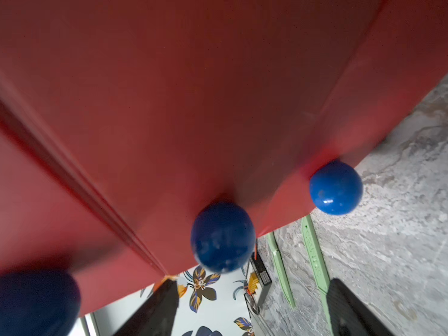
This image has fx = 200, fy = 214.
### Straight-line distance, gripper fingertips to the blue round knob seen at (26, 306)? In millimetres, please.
Approx. 79 mm.

